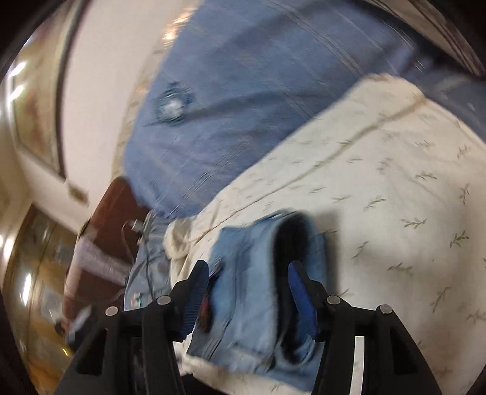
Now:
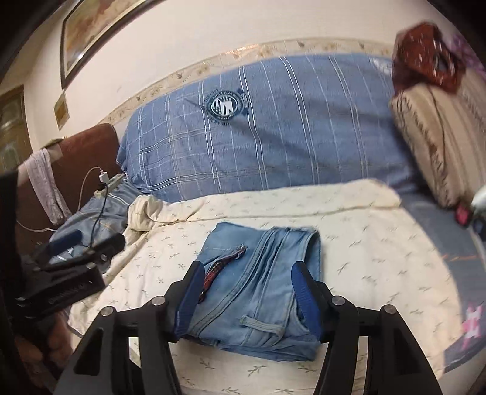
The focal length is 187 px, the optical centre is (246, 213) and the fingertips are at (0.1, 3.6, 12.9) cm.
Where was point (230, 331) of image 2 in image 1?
[228, 360]
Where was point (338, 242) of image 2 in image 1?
[353, 204]
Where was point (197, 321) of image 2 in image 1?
[206, 348]
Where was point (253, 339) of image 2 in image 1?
[242, 368]
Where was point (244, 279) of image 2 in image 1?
[232, 298]
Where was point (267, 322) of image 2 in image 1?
[251, 351]
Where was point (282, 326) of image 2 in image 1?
[266, 354]
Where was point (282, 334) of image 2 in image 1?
[270, 361]
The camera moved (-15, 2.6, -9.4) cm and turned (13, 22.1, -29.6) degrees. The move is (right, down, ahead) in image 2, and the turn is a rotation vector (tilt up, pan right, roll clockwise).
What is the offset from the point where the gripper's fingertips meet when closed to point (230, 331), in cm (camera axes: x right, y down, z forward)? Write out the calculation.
In image 1: (228, 360)
Lens distortion: too large to triangulate
Depth ≈ 19.6 cm
Right of the camera ≈ -1.9 cm
Down from the camera ≈ 14.5 cm
Offset = (right, down, depth) - fingertips = (-1.9, 14.5, 19.6) - (0.1, 3.6, 12.9) = (-2.0, 10.9, 6.7) cm
Between the fingers? no
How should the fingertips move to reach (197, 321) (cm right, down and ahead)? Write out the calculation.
In image 1: (206, 348)
Lens distortion: too large to triangulate
Depth ≈ 20.9 cm
Right of the camera ≈ -6.4 cm
Down from the camera ≈ 14.1 cm
Offset = (right, down, depth) - fingertips = (-6.4, 14.1, 20.9) - (0.1, 3.6, 12.9) = (-6.5, 10.5, 8.0) cm
Between the fingers? no
